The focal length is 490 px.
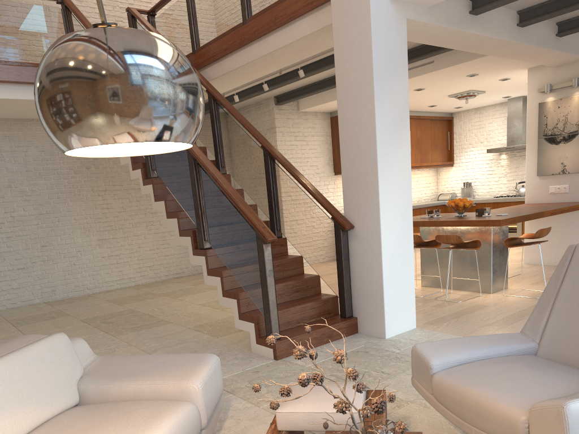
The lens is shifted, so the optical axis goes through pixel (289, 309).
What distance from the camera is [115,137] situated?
2.87 ft

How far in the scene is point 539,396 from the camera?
2.13 metres

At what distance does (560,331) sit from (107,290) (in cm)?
770

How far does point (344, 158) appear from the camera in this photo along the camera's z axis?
14.7 feet

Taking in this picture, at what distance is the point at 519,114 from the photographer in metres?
9.58

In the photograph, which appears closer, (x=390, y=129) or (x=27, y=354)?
(x=27, y=354)

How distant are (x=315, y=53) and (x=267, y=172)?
4.85 ft

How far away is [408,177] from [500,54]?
260 centimetres

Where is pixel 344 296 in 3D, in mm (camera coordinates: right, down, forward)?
(528, -119, 4723)

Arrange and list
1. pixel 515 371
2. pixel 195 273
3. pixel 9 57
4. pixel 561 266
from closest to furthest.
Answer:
pixel 515 371 < pixel 561 266 < pixel 9 57 < pixel 195 273

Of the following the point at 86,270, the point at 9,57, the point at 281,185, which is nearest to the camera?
the point at 281,185

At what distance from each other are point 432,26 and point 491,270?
2749mm

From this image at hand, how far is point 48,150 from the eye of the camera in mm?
7859

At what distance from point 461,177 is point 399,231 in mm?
7628

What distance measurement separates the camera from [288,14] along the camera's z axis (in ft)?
16.0

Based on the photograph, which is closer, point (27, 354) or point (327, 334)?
point (27, 354)

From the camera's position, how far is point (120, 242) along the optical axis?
28.7 ft

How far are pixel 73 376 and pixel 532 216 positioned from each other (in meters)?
5.11

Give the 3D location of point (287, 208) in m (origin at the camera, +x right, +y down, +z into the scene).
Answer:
(-0.02, -1.05, 5.18)

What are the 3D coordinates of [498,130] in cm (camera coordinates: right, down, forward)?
(436, -371, 1028)

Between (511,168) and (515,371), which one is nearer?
(515,371)

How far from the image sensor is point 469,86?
7.96 m

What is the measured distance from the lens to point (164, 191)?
5499 millimetres
